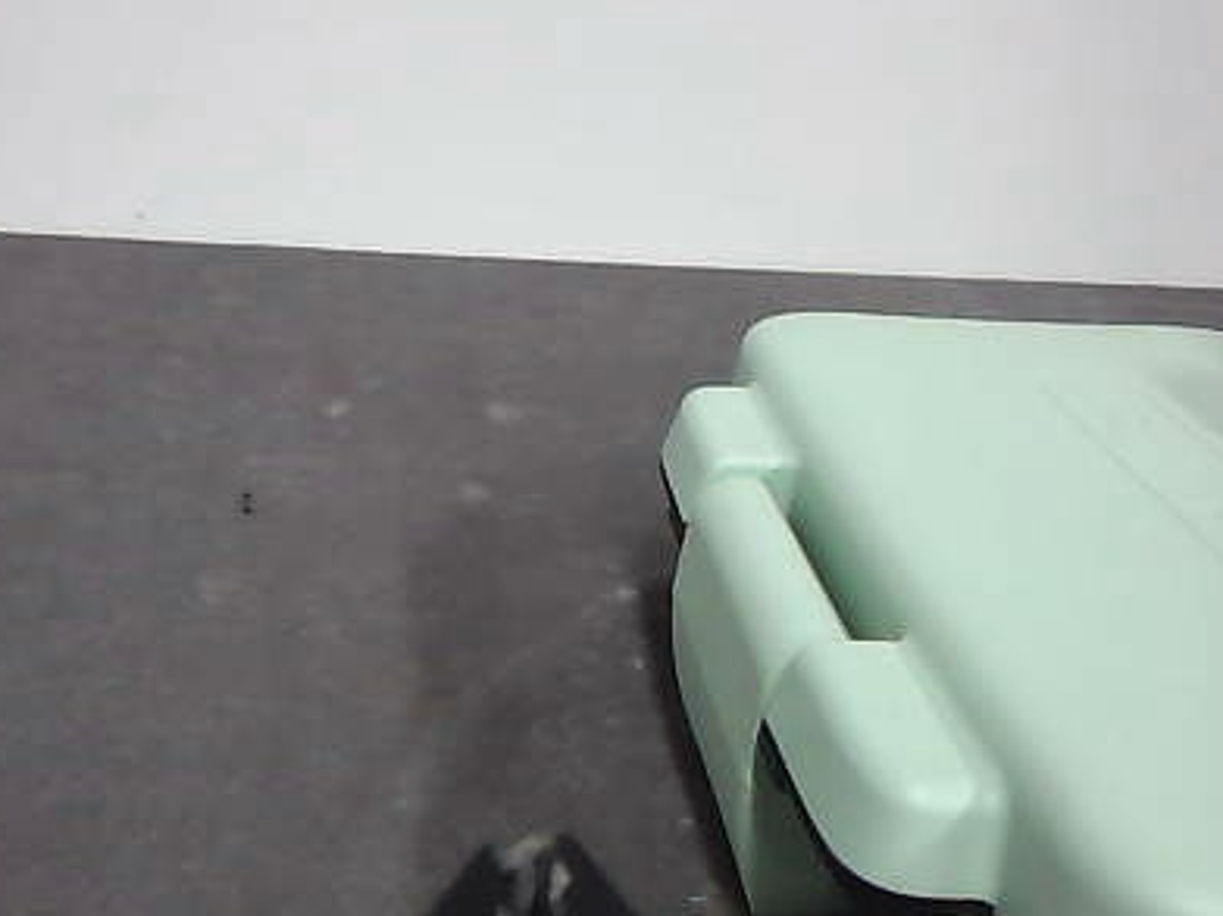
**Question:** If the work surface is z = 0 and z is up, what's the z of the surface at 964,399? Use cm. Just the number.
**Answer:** 8.3

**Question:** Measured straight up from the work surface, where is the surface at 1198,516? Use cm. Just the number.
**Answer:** 8.2

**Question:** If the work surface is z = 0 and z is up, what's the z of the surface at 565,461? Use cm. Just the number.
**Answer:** 0.0

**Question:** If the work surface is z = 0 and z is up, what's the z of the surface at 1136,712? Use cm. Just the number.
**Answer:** 7.9

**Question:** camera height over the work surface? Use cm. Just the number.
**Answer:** 21.0

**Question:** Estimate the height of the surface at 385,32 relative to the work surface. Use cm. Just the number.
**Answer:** 10.1

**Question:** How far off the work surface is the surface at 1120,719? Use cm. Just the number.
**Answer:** 7.9

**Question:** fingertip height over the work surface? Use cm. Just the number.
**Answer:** 12.6

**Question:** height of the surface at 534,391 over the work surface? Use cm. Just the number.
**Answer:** 0.0

